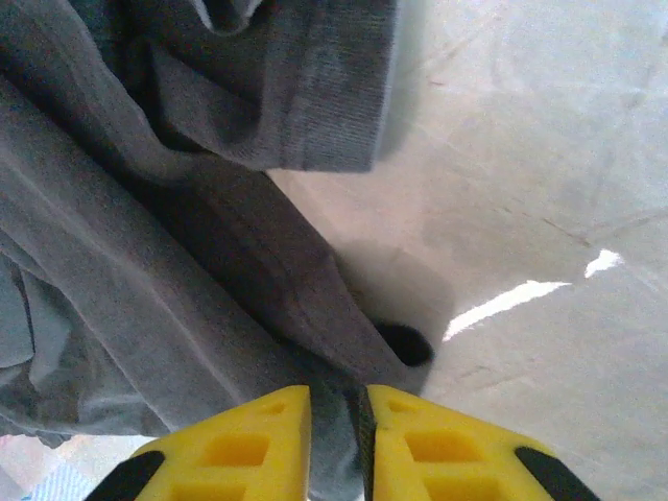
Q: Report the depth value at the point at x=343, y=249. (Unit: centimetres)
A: 12.8 centimetres.
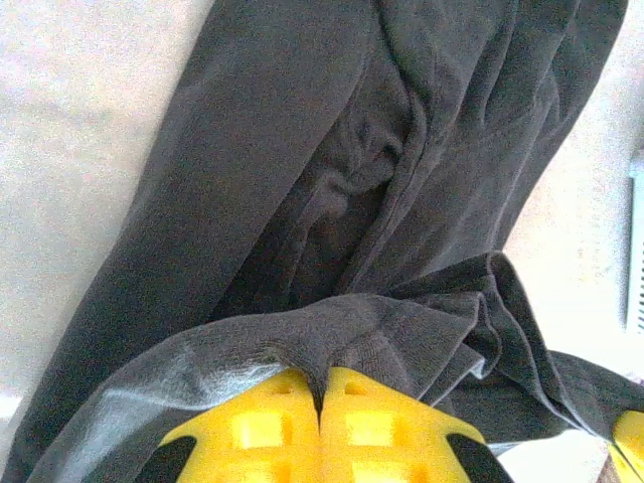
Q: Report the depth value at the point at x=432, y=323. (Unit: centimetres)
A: 12.1 centimetres.
